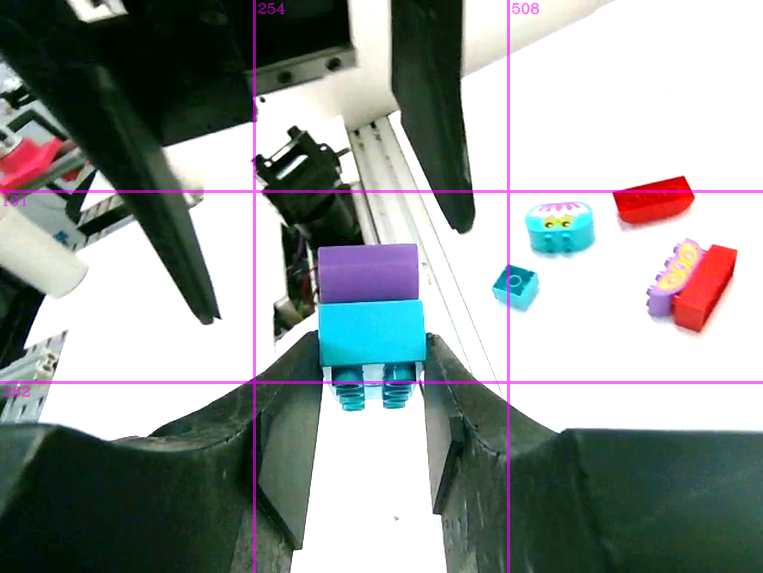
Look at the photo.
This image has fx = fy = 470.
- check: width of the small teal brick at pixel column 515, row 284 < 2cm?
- no
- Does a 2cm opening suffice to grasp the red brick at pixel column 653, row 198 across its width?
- no
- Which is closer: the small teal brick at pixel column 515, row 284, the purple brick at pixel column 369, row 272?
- the purple brick
